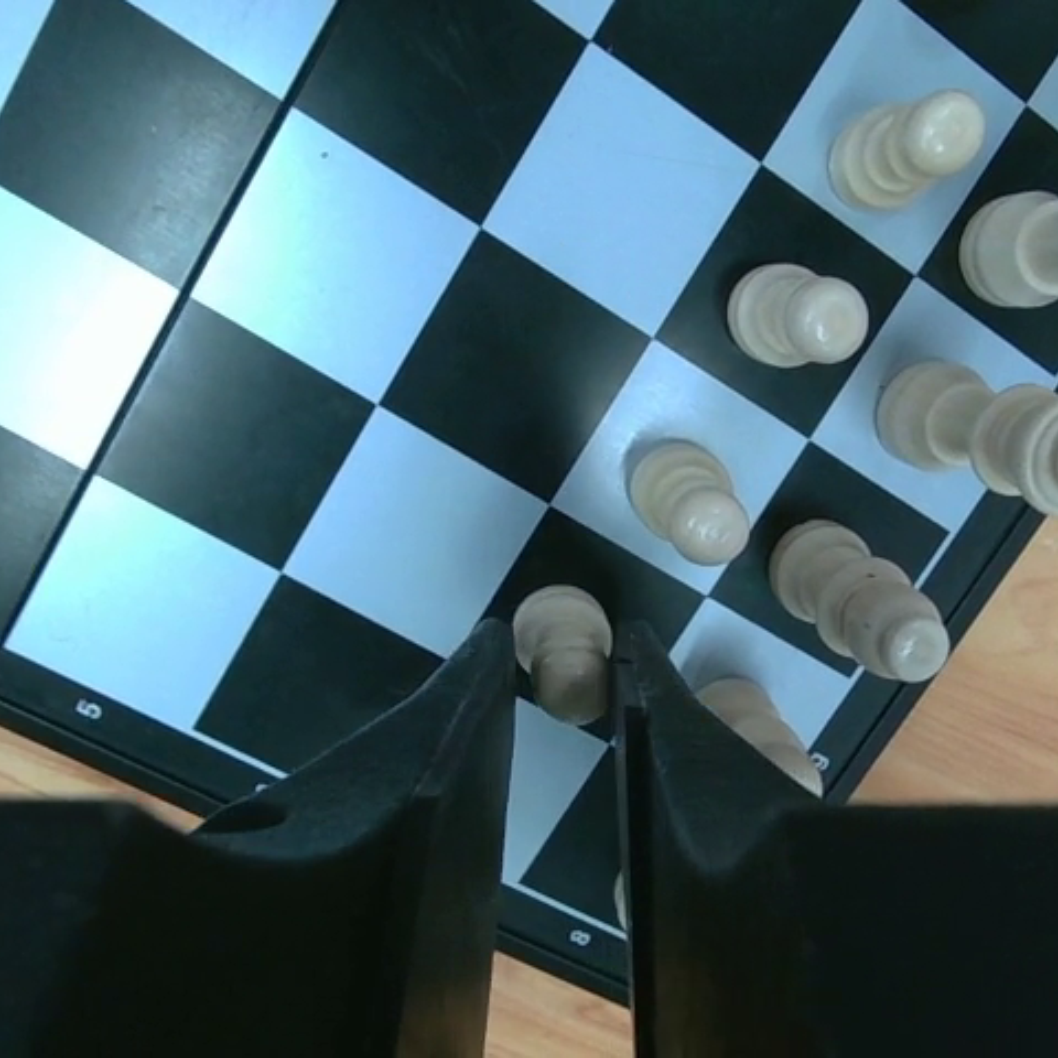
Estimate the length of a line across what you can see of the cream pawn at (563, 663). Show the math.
True size ≈ 2.2 cm
Edges: (563, 585), (563, 721)
Size in the image = 721 - 585 = 136 px
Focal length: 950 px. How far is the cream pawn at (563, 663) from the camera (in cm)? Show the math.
Distance from the camera = focal length × true size / size in the image = 950 × 2.2 / 136 = 15.4 cm
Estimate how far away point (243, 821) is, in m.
0.07
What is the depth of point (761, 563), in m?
0.16
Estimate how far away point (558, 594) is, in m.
0.16
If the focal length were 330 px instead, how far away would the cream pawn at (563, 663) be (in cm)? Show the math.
Distance from the camera = focal length × true size / size in the image = 330 × 2.2 / 136 = 5.3 cm
